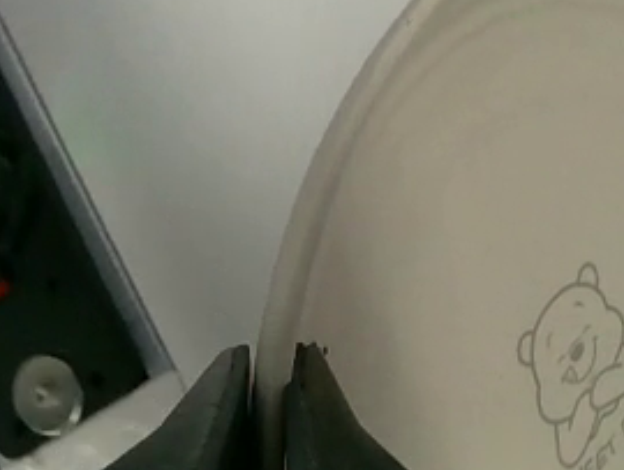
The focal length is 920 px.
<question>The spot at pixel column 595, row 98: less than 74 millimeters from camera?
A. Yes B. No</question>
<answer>B</answer>
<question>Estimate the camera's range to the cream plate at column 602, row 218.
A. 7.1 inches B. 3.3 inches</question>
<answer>A</answer>
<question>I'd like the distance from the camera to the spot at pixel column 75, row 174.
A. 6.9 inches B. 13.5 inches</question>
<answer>B</answer>
